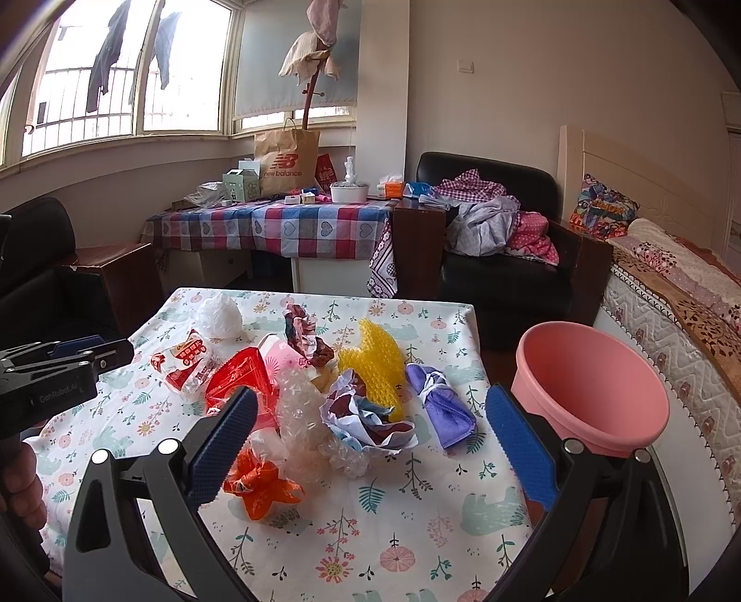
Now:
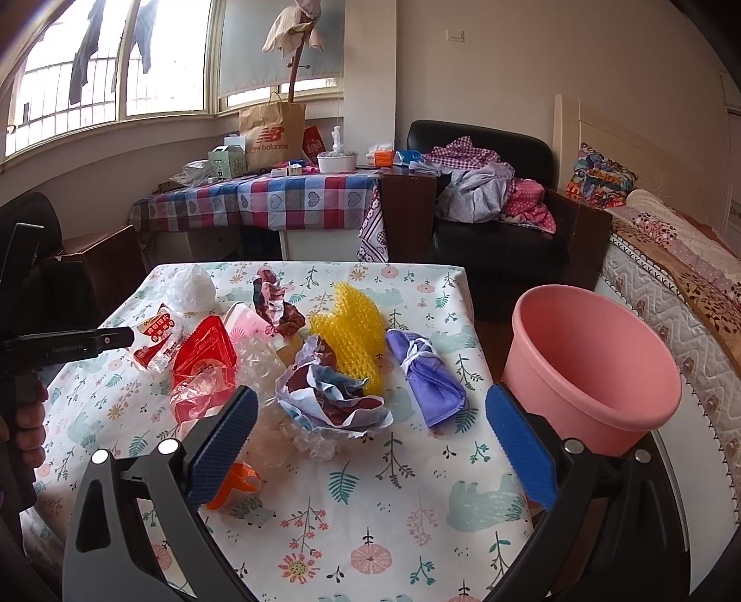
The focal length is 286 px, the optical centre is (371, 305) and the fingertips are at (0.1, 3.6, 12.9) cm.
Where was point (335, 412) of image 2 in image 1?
[372, 434]
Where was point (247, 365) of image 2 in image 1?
[290, 393]
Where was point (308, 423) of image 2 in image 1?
[356, 444]
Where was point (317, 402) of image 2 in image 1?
[362, 427]
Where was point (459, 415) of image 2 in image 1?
[469, 438]
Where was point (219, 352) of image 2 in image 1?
[255, 380]
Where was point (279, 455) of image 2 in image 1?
[315, 472]
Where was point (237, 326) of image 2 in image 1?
[270, 356]
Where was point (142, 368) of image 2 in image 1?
[174, 389]
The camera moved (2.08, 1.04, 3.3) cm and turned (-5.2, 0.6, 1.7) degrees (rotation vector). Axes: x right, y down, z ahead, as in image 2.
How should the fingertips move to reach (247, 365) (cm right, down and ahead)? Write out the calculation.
Match in image 1: (290, 393)
Lens distortion: too large to triangulate
Estimated depth ≈ 17.7 cm
Right of the camera ≈ -8.4 cm
Down from the camera ≈ 4.0 cm
Offset = (right, down, depth) - fingertips = (-8.4, 4.0, 17.7) - (0.1, 3.6, 12.9) = (-8.5, 0.4, 4.8) cm
Between the fingers? no
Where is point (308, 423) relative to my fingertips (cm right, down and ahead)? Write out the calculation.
Match in image 1: (356, 444)
Lens distortion: too large to triangulate
Estimated depth ≈ 12.3 cm
Right of the camera ≈ -3.0 cm
Down from the camera ≈ 5.5 cm
Offset = (right, down, depth) - fingertips = (-3.0, 5.5, 12.3) - (0.1, 3.6, 12.9) = (-3.1, 1.9, -0.6) cm
Between the fingers? maybe
